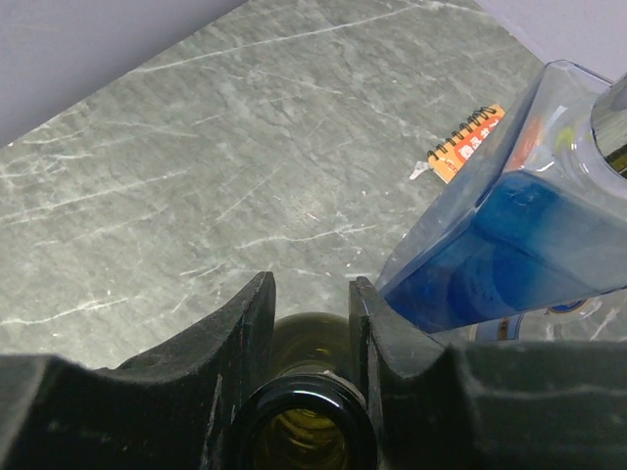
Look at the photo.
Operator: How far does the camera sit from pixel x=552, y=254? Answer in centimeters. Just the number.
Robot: 14
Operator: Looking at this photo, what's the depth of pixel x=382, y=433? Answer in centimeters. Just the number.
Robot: 8
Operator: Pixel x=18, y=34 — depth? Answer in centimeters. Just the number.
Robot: 37
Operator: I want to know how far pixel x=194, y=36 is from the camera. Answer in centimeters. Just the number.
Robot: 47
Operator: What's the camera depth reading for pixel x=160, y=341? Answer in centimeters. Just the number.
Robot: 37
